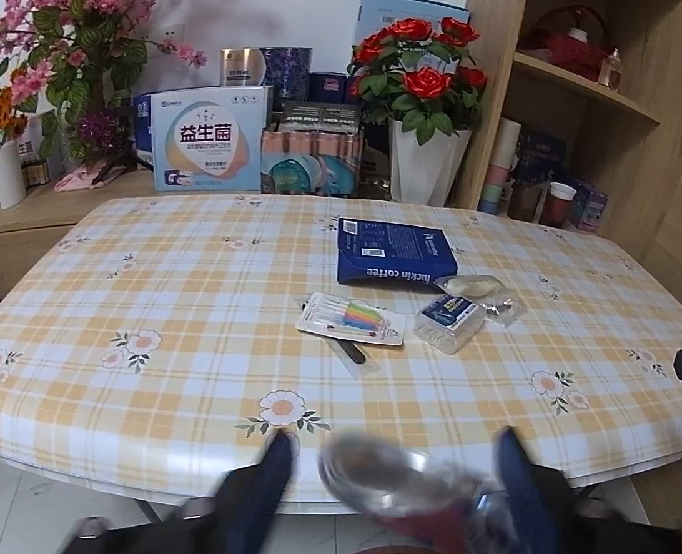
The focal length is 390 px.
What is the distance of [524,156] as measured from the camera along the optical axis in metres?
0.961

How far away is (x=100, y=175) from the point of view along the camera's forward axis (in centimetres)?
90.4

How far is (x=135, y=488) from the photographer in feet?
0.812

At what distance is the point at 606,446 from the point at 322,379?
0.942 ft

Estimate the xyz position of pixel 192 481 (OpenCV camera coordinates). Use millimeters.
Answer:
(-120, 151, 251)

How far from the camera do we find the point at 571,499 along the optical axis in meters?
0.064

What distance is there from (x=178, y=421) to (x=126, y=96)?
40.68 inches

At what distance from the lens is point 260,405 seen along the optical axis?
308mm

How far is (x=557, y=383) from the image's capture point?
13.79 inches

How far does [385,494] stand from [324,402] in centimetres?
21.6

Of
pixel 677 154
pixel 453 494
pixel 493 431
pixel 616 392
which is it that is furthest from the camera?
pixel 677 154

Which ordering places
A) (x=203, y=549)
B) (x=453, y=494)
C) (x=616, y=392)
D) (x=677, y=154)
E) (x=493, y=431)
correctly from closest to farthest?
(x=203, y=549) → (x=453, y=494) → (x=493, y=431) → (x=616, y=392) → (x=677, y=154)

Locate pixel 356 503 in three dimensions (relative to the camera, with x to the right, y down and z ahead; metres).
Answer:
(0.003, 0.071, 0.107)

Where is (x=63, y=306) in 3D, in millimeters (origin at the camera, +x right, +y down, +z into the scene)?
(-362, 21, 402)

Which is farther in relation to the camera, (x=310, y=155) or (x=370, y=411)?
(x=310, y=155)

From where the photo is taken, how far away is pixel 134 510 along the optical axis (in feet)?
2.011

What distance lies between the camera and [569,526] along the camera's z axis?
0.184ft

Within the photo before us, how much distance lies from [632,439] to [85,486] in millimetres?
536

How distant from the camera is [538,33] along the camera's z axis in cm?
75.8

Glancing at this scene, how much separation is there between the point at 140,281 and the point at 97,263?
109mm

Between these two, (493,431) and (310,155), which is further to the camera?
(310,155)

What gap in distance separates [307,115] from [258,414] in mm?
727

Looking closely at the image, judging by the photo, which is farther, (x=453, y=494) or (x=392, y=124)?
(x=392, y=124)
